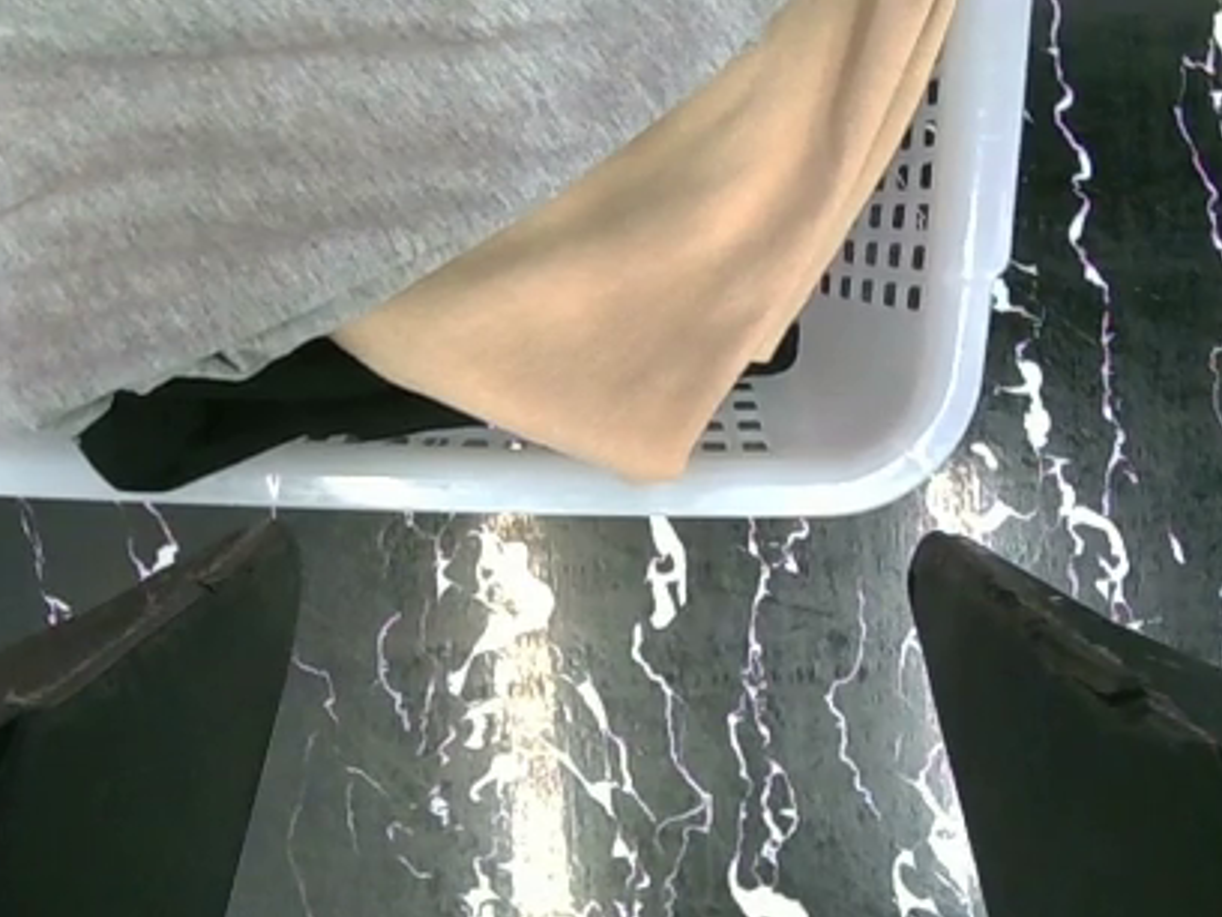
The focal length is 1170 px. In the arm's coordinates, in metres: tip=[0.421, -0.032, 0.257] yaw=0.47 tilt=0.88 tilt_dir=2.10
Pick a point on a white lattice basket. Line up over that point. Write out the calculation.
White lattice basket: at (917, 397)
Where the gripper would land: (648, 492)
Gap right in the image ≈ 0.066 m
Gap up in the image ≈ 0.025 m
Image right, in the arm's axes = (cos(yaw), sin(yaw)) = (cos(0.47), sin(0.47)) = (0.892, 0.453)
Image up, in the arm's axes = (-sin(yaw), cos(yaw)) = (-0.453, 0.892)
Move = gap right * image right + gap up * image up = 0.066 * (0.892, 0.453) + 0.025 * (-0.453, 0.892) = (0.048, 0.052) m
Goal = tip + move = (0.421, -0.032) + (0.048, 0.052) = (0.469, 0.020) m
Distance to move = sqrt(0.048^2 + 0.052^2) = 0.071 m
Lined up already (within 0.02 m)? 0.071 >= 0.02, so no
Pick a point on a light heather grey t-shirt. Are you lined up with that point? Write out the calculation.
Light heather grey t-shirt: at (229, 7)
Where the gripper would land: (648, 492)
Gap right in the image ≈ -0.098 m
Gap up in the image ≈ 0.112 m
Image right, in the arm's axes = (cos(yaw), sin(yaw)) = (cos(0.47), sin(0.47)) = (0.892, 0.453)
Image up, in the arm's axes = (-sin(yaw), cos(yaw)) = (-0.453, 0.892)
Move = gap right * image right + gap up * image up = -0.098 * (0.892, 0.453) + 0.112 * (-0.453, 0.892) = (-0.138, 0.056) m
Goal = tip + move = (0.421, -0.032) + (-0.138, 0.056) = (0.283, 0.024) m
Distance to move = sqrt((-0.138)^2 + 0.056^2) = 0.149 m
Lined up (within 0.02 m)? 0.149 >= 0.02, so no
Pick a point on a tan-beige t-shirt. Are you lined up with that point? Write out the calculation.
Tan-beige t-shirt: at (708, 247)
Where the gripper would land: (648, 492)
Gap right in the image ≈ 0.014 m
Gap up in the image ≈ 0.059 m
Image right, in the arm's axes = (cos(yaw), sin(yaw)) = (cos(0.47), sin(0.47)) = (0.892, 0.453)
Image up, in the arm's axes = (-sin(yaw), cos(yaw)) = (-0.453, 0.892)
Move = gap right * image right + gap up * image up = 0.014 * (0.892, 0.453) + 0.059 * (-0.453, 0.892) = (-0.014, 0.059) m
Goal = tip + move = (0.421, -0.032) + (-0.014, 0.059) = (0.407, 0.027) m
Distance to move = sqrt((-0.014)^2 + 0.059^2) = 0.061 m
Lined up (within 0.02 m)? 0.061 >= 0.02, so no
